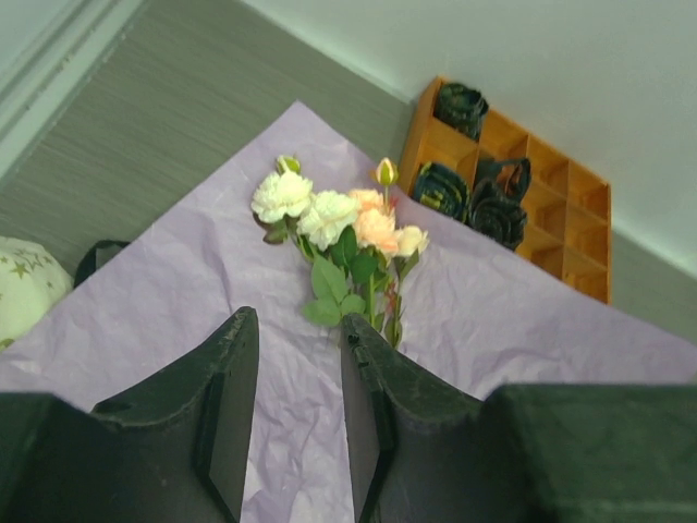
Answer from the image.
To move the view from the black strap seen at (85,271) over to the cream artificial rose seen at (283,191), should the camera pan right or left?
right
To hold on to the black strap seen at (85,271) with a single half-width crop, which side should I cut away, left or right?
right
